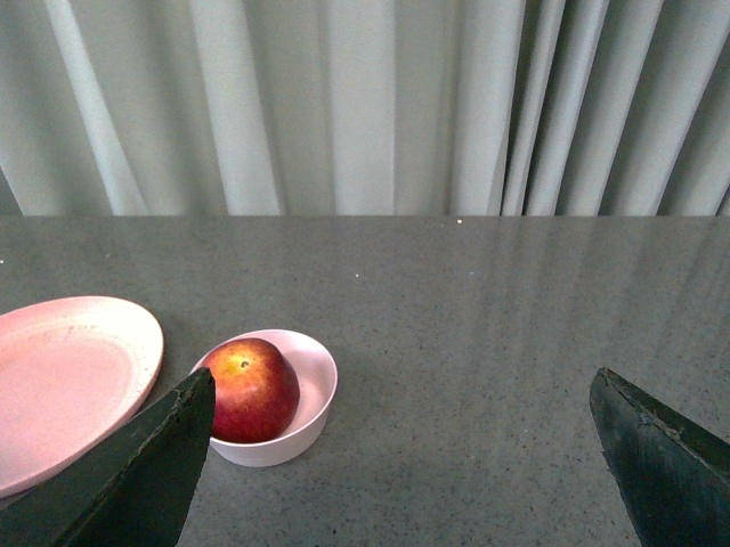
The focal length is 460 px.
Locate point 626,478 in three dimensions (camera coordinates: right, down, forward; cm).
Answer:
(5.1, 3.9, 8.8)

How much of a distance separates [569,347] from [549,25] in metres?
0.38

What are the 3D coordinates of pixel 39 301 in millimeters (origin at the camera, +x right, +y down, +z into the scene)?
(-380, 26, 524)

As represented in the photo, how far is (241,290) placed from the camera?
0.54 meters

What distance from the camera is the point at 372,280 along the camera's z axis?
21.86 inches

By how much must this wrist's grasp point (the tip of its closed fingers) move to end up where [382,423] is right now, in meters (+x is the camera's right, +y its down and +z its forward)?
(0.006, 0.098, 0.279)

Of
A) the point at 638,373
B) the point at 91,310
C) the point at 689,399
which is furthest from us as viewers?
the point at 91,310

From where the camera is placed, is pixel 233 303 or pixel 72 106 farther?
pixel 72 106

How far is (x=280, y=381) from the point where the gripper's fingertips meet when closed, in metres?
0.26

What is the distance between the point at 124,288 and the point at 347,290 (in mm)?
269

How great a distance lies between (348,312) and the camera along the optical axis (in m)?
0.50

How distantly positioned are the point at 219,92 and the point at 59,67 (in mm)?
217

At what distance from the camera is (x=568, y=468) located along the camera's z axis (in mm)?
344

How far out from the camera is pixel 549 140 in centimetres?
62.9

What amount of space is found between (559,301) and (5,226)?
2.589ft

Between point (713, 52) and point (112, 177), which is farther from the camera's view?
point (112, 177)

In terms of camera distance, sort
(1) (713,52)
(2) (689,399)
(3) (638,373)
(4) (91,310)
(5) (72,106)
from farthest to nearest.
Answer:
(5) (72,106)
(1) (713,52)
(4) (91,310)
(3) (638,373)
(2) (689,399)

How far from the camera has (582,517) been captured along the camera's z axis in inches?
12.31

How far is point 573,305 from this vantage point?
51.5 cm

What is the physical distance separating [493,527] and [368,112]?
50.9cm

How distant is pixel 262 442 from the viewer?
13.64 inches

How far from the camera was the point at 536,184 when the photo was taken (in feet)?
2.21

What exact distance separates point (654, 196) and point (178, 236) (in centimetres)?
70.3

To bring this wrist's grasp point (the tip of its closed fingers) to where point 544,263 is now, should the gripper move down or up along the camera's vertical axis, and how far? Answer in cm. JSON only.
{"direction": "up", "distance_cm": 4.2}

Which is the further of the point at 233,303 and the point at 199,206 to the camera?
the point at 199,206

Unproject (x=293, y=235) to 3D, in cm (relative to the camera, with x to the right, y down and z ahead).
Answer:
(-10.3, -6.3, 65.6)

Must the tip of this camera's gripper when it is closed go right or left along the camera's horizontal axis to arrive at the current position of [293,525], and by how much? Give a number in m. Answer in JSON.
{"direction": "left", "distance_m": 0.057}
